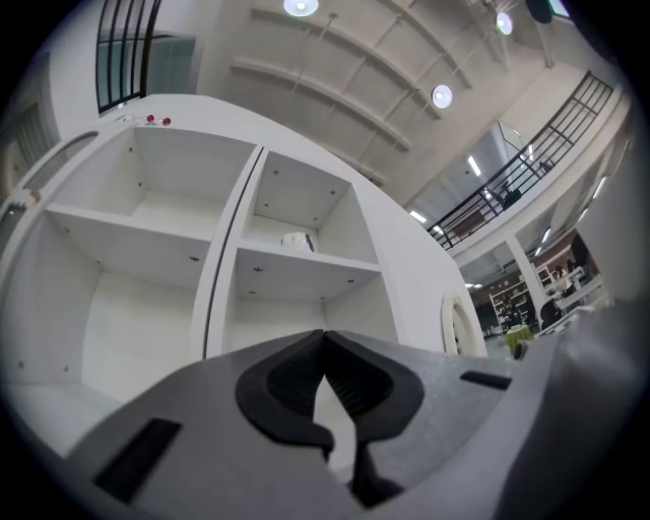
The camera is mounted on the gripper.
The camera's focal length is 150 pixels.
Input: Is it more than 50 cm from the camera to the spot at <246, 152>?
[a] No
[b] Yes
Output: [a]
